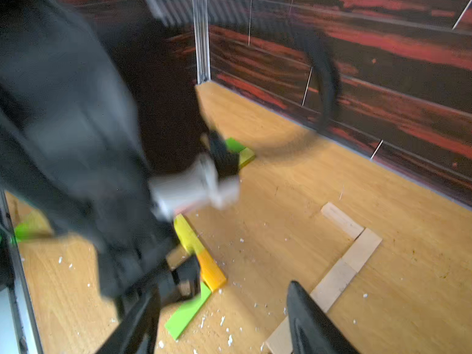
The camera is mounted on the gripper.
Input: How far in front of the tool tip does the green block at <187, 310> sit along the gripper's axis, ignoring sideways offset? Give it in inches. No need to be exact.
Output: 5 in.
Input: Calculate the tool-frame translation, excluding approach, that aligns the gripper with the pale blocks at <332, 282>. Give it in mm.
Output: Right 179 mm, down 199 mm.
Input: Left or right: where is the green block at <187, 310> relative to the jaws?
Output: Left.
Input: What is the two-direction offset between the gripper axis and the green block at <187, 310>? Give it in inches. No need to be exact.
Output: Left 2 in, down 9 in.
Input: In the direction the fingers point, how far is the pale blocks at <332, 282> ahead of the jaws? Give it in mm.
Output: 161 mm.
